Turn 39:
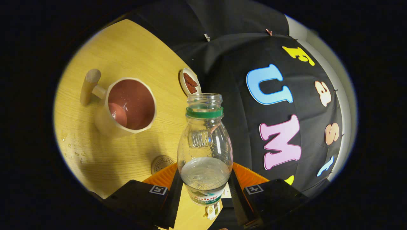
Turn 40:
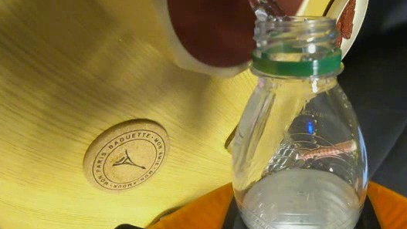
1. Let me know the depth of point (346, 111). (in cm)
About 8.6 cm
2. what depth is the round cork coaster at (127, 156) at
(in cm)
About 24.3 cm
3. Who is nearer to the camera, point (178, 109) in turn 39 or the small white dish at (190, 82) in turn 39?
Point (178, 109) in turn 39
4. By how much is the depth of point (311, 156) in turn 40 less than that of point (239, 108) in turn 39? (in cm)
51.4 cm
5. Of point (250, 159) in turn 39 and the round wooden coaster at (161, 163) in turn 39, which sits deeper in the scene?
Point (250, 159) in turn 39
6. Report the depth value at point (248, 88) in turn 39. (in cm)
About 59.1 cm
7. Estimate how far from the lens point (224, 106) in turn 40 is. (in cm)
About 34.1 cm
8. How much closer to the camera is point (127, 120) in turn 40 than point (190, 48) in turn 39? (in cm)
47.4 cm
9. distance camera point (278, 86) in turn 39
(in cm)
About 52.2 cm
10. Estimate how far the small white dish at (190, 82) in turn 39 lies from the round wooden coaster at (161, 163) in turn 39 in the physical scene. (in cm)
About 48.4 cm
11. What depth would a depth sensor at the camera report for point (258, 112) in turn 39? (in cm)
About 55.9 cm
